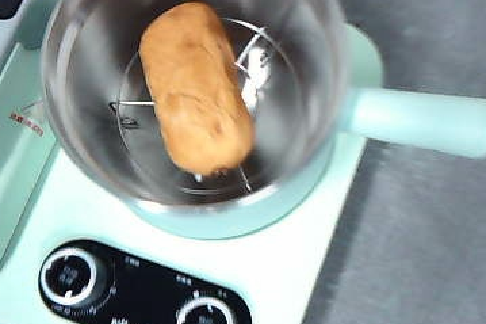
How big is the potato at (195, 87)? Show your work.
Real span ≈ 8.6 cm
Edge pixels: (173, 9), (218, 169)
Apparent span = sqrt((218 - 173)^2 + (169 - 9)^2) = 166 px
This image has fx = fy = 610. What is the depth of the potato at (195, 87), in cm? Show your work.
Depth = focal length * real span / apparent span = 610 * 8.6 / 166 = 31.6 cm
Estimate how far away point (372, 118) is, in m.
0.323
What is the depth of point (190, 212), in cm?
29.4
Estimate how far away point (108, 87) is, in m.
0.341
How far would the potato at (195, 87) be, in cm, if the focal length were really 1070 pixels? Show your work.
Depth = focal length * real span / apparent span = 1070 * 8.6 / 166 = 55.4 cm
